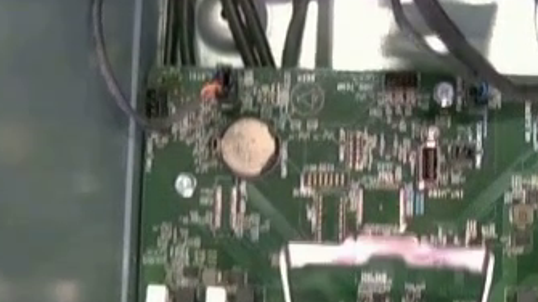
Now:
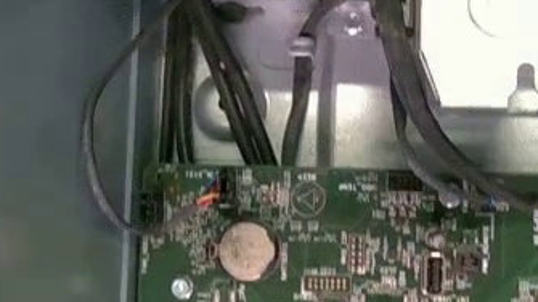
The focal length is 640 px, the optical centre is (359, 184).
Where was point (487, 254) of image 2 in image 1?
[480, 150]
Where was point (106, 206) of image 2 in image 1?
[114, 88]
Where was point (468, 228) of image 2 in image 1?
[462, 125]
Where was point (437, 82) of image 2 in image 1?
out of view
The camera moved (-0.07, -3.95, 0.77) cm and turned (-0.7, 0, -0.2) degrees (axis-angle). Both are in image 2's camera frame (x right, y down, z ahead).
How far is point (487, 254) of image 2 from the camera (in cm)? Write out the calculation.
Same point in image 1: (480, 150)
Lens distortion: small
With the camera's turn undone = (480, 150) rotated by (0.7, 0, 0.2) degrees = (480, 143)
Shift in y = 143 − 254 = -111 px
Pixels from centre = 143 − 184 = -41 px
Depth = (focal length × move down − pixels from centre × move ahead) / shift = (640 × (-3.95) − (-41) × 0.77) / (-111) = (-2528 − (-31.57)) / (-111) = -2496.43 / (-111) = 22.5 cm
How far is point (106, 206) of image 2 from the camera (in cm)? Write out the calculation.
Same point in image 1: (114, 88)
Lens distortion: small
With the camera's turn undone = (114, 88) rotated by (0.7, 0, 0.2) degrees = (114, 79)
Shift in y = 79 − 206 = -127 px
Pixels from centre = 79 − 184 = -105 px
Depth = (focal length × move down − pixels from centre × move ahead) / shift = (640 × (-3.95) − (-105) × 0.77) / (-127) = (-2528 − (-80.85)) / (-127) = -2447.15 / (-127) = 19.3 cm
